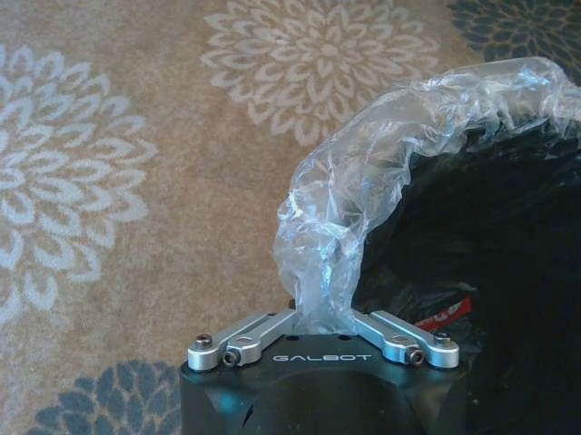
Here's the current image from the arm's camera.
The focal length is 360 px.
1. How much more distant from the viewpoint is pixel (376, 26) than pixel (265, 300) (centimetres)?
23.8 cm.
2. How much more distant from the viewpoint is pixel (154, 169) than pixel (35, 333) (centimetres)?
10.3 cm.
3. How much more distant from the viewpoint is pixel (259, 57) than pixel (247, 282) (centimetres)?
15.9 cm.
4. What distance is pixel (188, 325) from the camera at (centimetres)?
44.4 cm.
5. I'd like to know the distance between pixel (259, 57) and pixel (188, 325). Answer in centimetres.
46.9 cm.
